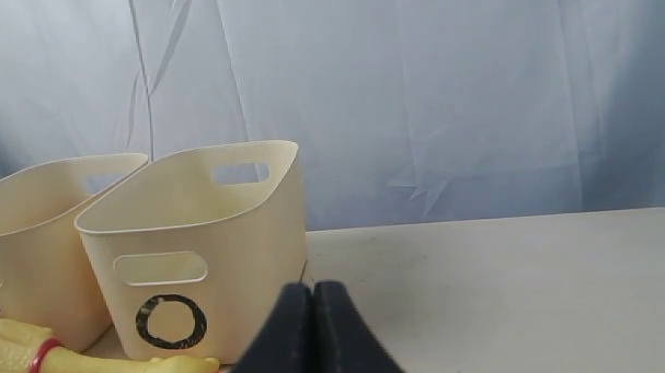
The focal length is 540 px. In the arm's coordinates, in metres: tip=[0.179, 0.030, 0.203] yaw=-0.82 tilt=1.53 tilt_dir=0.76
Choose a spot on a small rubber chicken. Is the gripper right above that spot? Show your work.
Small rubber chicken: at (13, 359)
Spot straight below the gripper: below the image
Gap right in the image ~ -0.266 m
Gap up in the image ~ 0.255 m
Image right, in the arm's axes = (cos(yaw), sin(yaw)) = (cos(-0.82), sin(-0.82)) = (0.682, -0.731)
Image up, in the arm's axes = (-sin(yaw), cos(yaw)) = (0.731, 0.682)
Move = gap right * image right + gap up * image up = -0.266 * (0.682, -0.731) + 0.255 * (0.731, 0.682) = (0.005, 0.368) m
New position = tip + move = (0.179, 0.030) + (0.005, 0.368) = (0.184, 0.398) m
Distance to move = sqrt(0.005**2 + 0.368**2) = 0.368 m
Lined up (within 0.02 m)? 0.368 >= 0.02, so no
